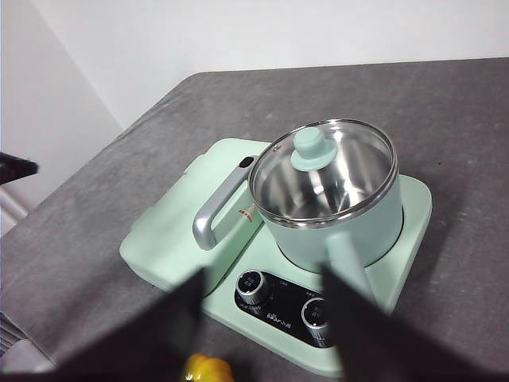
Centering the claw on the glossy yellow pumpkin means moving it 0.06 m left and 0.23 m down.
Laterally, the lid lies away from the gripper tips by 0.07 m right.
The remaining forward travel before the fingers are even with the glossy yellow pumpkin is 0.17 m.
